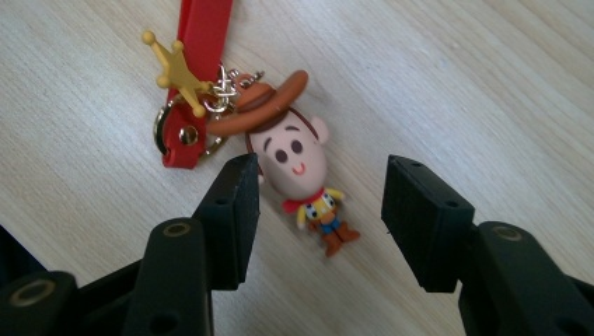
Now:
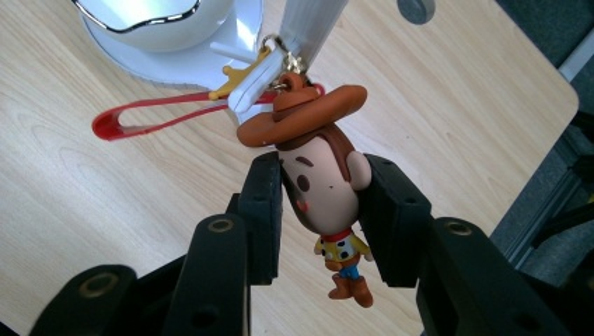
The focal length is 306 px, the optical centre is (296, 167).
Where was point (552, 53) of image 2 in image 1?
out of view
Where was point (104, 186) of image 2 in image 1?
out of view
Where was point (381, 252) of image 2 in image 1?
on the gripper
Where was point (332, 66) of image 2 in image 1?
out of view
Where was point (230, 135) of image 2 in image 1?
out of view
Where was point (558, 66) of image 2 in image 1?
out of view
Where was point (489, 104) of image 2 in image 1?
out of view
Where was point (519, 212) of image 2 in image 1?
out of view
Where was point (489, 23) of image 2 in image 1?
out of view
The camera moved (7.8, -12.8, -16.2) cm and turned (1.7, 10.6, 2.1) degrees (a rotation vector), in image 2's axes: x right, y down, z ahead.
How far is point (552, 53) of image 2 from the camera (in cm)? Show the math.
Same point in image 1: out of view, so can't triangulate
Estimated depth: about 121.3 cm
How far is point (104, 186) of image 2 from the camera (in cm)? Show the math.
Same point in image 1: out of view, so can't triangulate
Estimated depth: about 27.9 cm
